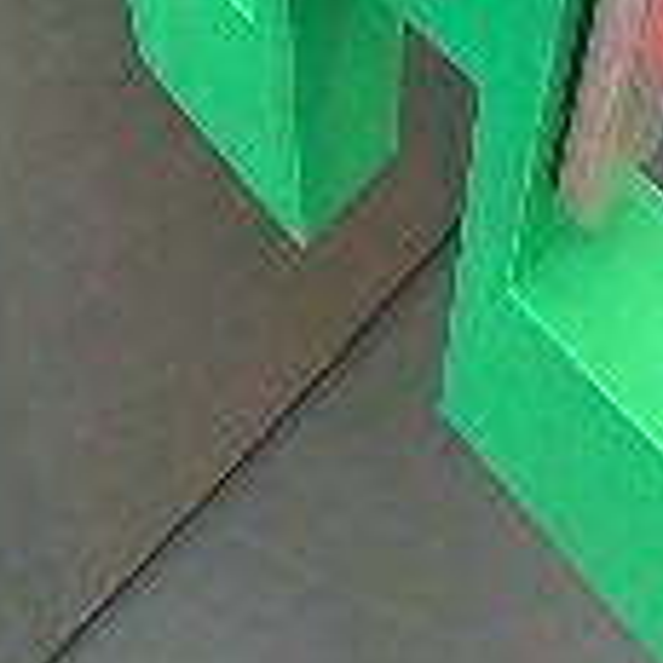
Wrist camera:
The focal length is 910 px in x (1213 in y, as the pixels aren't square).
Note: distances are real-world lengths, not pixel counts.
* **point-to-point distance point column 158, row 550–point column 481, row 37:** 30.2 centimeters
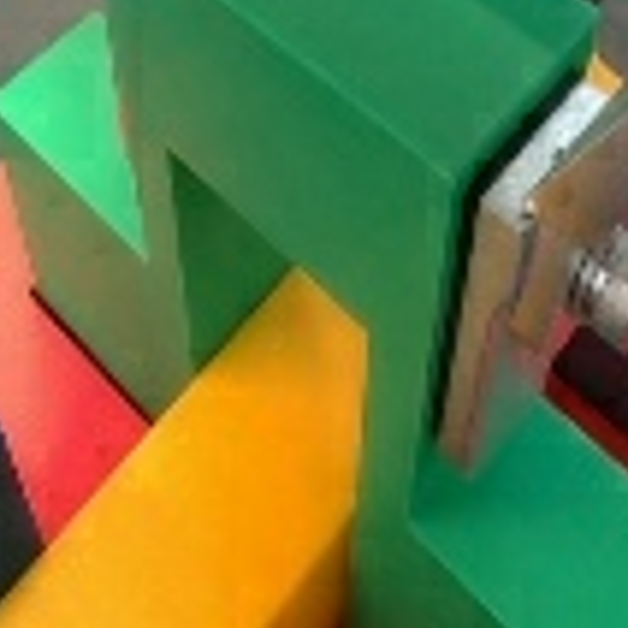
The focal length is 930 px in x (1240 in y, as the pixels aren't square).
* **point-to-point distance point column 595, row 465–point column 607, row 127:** 6.1 centimeters
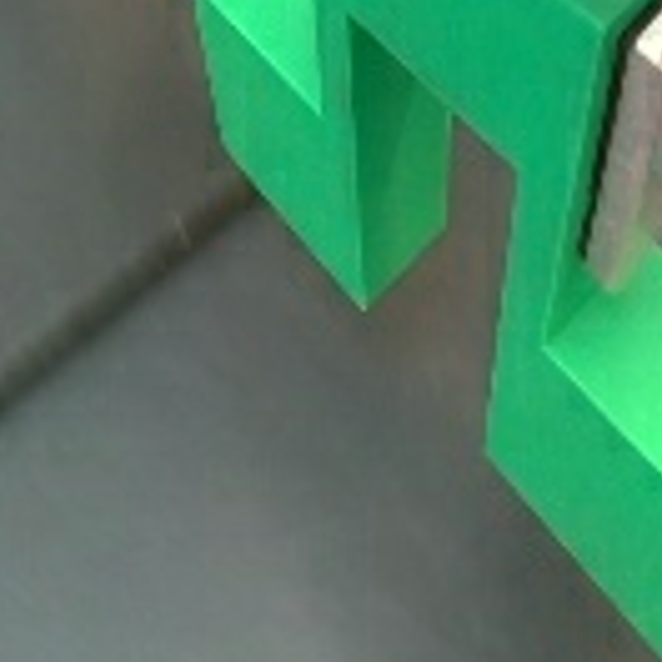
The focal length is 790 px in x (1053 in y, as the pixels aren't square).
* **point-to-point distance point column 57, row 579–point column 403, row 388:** 9.9 centimeters
